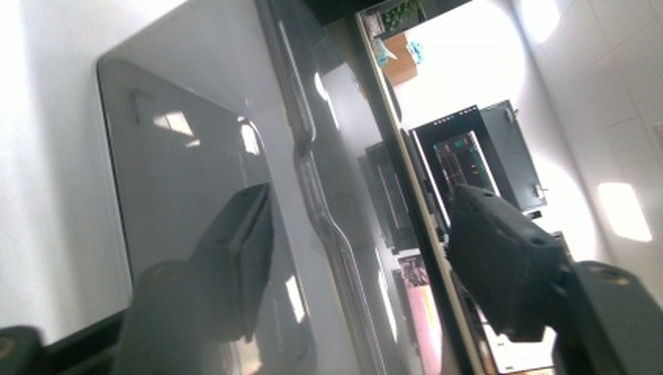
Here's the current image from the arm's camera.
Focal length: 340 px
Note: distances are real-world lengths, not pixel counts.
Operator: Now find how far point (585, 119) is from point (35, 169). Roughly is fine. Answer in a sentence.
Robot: That's roughly 4.2 meters.
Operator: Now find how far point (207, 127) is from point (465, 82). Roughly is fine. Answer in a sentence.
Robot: That's roughly 4.2 meters.
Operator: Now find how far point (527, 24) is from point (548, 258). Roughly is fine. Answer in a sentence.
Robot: That's roughly 4.6 meters.
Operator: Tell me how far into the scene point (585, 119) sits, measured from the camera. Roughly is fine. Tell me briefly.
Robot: 3.3 meters from the camera.
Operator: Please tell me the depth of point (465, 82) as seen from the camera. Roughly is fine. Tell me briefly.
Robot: Around 3.9 meters.
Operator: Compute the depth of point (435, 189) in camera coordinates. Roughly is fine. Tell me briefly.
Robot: Around 1.7 meters.
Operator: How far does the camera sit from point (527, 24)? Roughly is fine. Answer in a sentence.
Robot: That's 3.7 meters.
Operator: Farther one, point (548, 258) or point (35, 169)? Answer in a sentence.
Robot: That would be point (35, 169).
